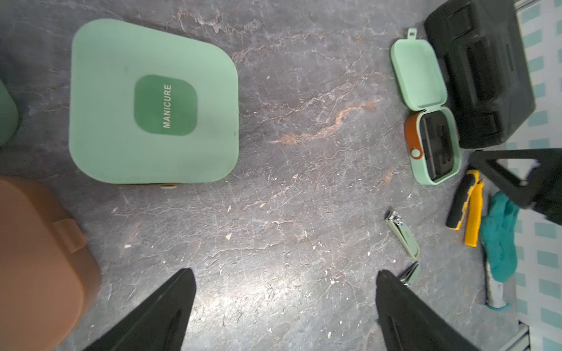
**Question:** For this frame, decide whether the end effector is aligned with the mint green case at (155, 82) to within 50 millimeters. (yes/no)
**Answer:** No

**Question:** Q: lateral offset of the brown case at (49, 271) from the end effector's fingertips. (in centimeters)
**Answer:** My estimate is 13.6 centimeters to the left.

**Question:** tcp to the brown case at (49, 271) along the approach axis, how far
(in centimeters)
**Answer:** Approximately 1.5 centimeters.

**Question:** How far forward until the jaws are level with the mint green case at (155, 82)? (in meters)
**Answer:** 0.092 meters more.

